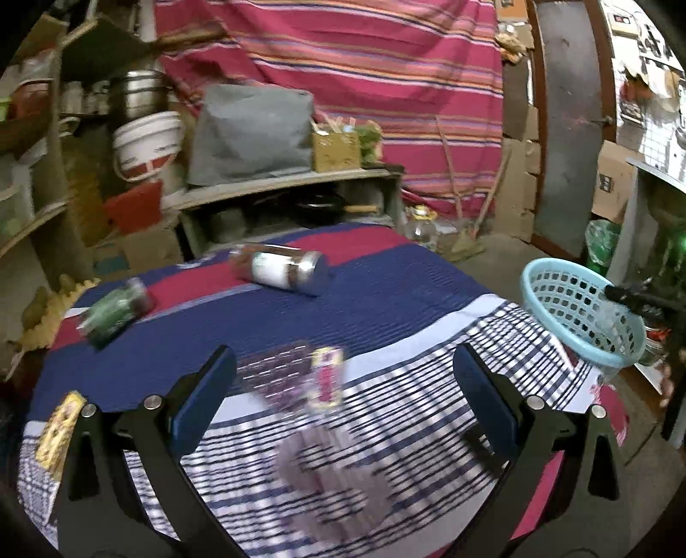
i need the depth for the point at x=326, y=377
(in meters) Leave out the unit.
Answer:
0.230
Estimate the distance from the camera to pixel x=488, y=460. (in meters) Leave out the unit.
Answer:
0.145
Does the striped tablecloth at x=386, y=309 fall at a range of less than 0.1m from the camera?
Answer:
Nope
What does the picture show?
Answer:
A gripper is held over a cloth-covered table with jars and small packages on it, in a cluttered room with shelves, a striped hanging cloth and a door.
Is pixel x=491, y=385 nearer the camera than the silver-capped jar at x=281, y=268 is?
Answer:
Yep
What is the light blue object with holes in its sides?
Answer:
A plastic basket
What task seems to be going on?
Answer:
Possibly picking up items from the table
